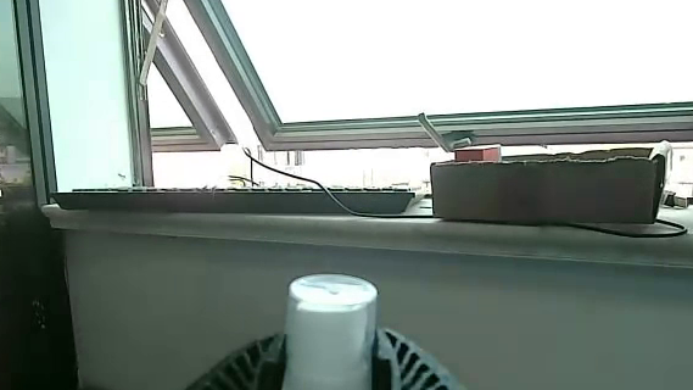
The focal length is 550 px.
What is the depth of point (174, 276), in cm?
68.9
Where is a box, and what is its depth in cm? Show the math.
Position in the image: (608, 184)
Edge pixels: (434, 202), (666, 181)
Apparent size = √((666 - 434)² + (202 - 181)²) = 233 px
Real size ≈ 18.4 cm
Distance from the camera = focal length × real size / apparent size = 550 × 18.4 / 233 = 43.4 cm
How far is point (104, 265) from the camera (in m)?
0.74
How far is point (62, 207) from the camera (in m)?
0.72
